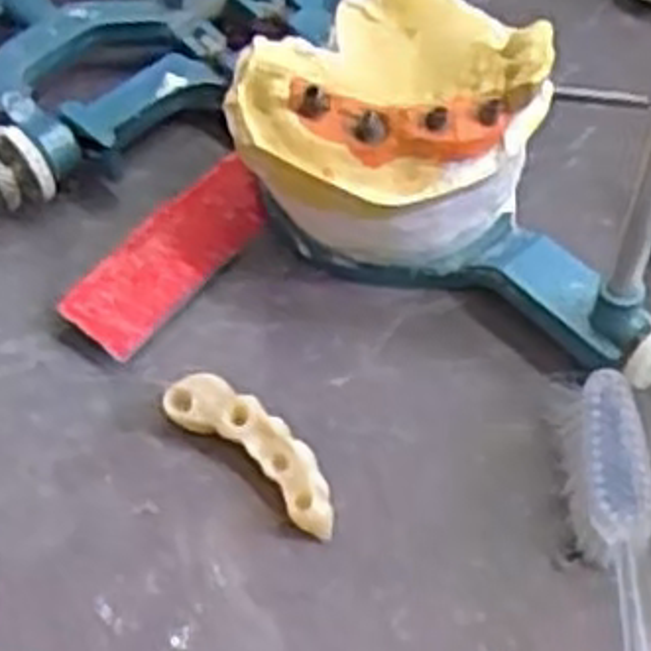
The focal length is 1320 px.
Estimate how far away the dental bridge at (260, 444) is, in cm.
27.6
